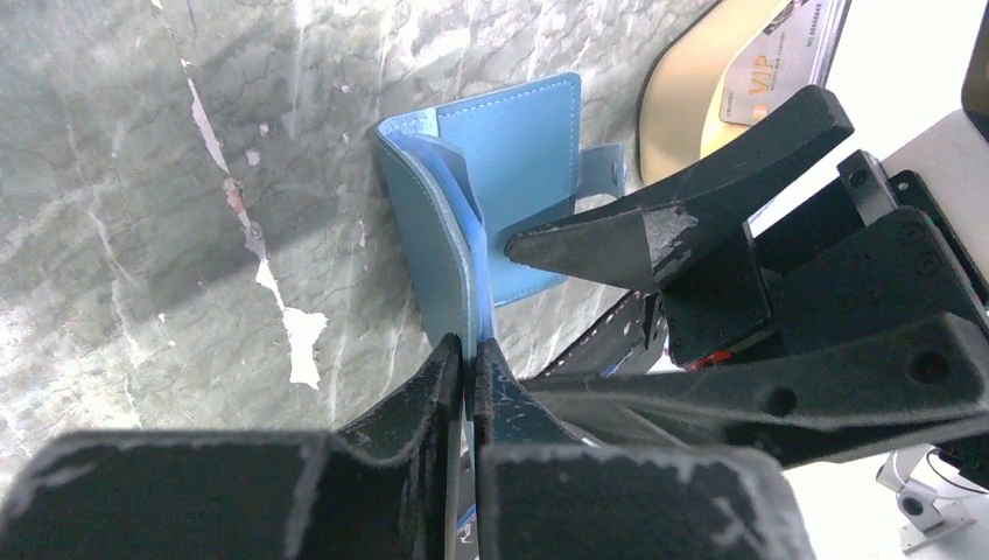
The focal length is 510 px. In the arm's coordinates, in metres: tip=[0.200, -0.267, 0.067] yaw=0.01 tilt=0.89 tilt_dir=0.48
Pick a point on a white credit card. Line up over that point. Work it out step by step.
White credit card: pixel (784, 61)
Spot straight below the gripper: (350, 270)
Error right in the image: about 0.313 m
Error up in the image: about 0.053 m
Image right, in the arm's axes = (cos(yaw), sin(yaw)) = (cos(0.01), sin(0.01)) = (1.000, 0.010)
Image up, in the arm's axes = (-sin(yaw), cos(yaw)) = (-0.010, 1.000)
Move = error right * image right + error up * image up = 0.313 * (1.000, 0.010) + 0.053 * (-0.010, 1.000) = (0.312, 0.056) m
New position = tip + move = (0.200, -0.267) + (0.312, 0.056) = (0.512, -0.211) m
Distance to move = sqrt(0.312^2 + 0.056^2) = 0.317 m
Lined up before the move (within 0.02 m)? 0.317 >= 0.02, so no
